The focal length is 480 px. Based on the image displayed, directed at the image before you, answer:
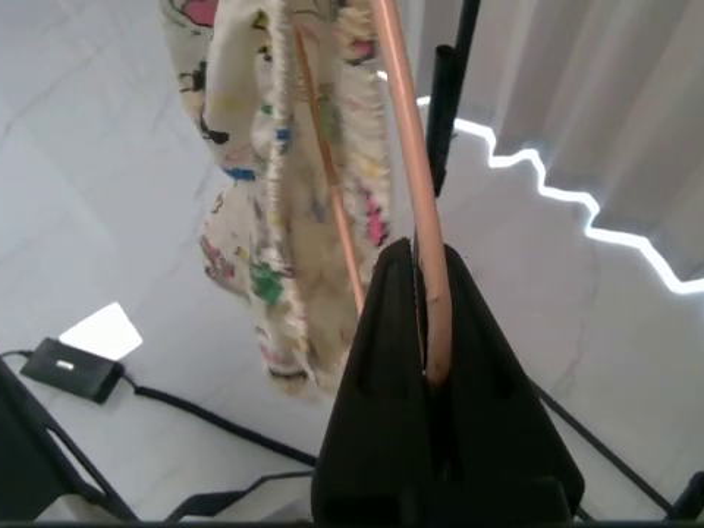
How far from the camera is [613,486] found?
3.282 feet

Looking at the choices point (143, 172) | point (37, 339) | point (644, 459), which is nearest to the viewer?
point (644, 459)

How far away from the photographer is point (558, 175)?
1.347 meters

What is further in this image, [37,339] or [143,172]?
[143,172]

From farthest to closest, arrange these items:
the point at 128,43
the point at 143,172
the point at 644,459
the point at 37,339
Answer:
the point at 128,43, the point at 143,172, the point at 37,339, the point at 644,459

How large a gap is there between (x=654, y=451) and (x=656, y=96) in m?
0.784

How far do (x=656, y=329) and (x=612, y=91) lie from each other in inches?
23.38

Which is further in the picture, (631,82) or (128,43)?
(128,43)

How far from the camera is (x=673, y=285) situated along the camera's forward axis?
47.39 inches

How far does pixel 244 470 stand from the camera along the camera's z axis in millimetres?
1073

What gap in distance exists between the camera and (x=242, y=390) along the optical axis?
116.6cm

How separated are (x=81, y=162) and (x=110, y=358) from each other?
2.405 feet

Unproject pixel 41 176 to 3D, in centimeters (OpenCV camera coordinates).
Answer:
(-99.1, -27.9, 156.5)

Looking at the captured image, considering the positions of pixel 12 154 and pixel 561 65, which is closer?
pixel 561 65

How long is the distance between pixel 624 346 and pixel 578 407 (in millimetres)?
203

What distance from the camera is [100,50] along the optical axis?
6.076 ft

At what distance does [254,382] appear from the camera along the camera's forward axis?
46.18 inches

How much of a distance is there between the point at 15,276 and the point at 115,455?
0.619 m

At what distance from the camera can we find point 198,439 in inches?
44.04

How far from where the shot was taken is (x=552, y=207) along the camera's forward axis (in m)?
1.360

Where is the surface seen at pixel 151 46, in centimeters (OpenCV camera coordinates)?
(-75.5, -82.4, 183.1)

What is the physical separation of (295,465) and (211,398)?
0.266 meters

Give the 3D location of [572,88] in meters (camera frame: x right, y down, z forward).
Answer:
(0.556, -0.442, 1.174)
